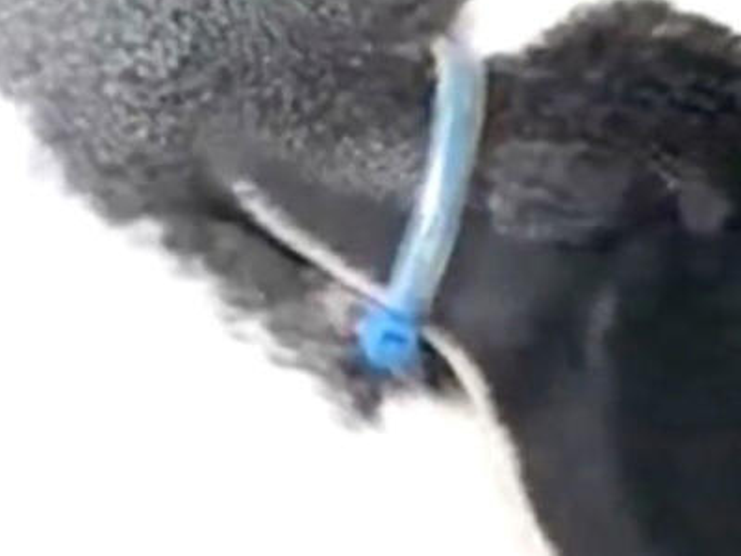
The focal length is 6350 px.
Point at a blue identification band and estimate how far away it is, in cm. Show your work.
Location: (428, 215)
Opposite edges: (388, 371), (473, 56)
Size in the image = sqrt((473 - 388)**2 + (371 - 56)**2) = 326 px
True size ~ 3.9 cm
Distance from the camera = focal length * true size / size in the image = 6350 * 3.9 / 326 = 76.0 cm
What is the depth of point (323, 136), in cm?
76.0
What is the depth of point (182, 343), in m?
0.756
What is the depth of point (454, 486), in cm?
76.3
